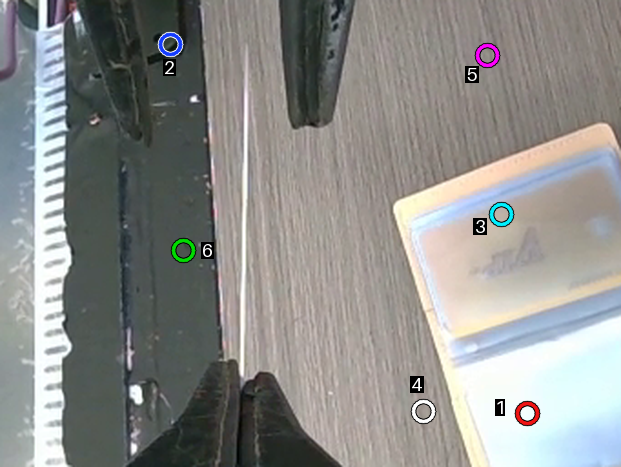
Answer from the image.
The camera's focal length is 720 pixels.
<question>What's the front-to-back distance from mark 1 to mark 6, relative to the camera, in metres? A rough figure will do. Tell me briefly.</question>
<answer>From the viewpoint, mark 6 is farther than mark 1 by approximately 0.09 metres.</answer>
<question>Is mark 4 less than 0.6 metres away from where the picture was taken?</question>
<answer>Yep.</answer>
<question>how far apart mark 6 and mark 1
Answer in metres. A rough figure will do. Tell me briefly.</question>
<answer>The vector from mark 6 to mark 1 has a length of 0.20 metres.</answer>
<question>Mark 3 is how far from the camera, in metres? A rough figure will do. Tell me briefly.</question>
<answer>Mark 3 appears at a camera distance of 0.34 metres.</answer>
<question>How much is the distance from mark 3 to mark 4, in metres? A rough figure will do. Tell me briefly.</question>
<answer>In the real scene, mark 3 and mark 4 are separated by 0.10 metres, point to point.</answer>
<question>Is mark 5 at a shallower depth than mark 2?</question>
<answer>Yep.</answer>
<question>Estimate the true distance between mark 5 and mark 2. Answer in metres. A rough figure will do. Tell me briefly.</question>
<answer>Mark 5 and mark 2 sit about 0.19 metres from each other.</answer>
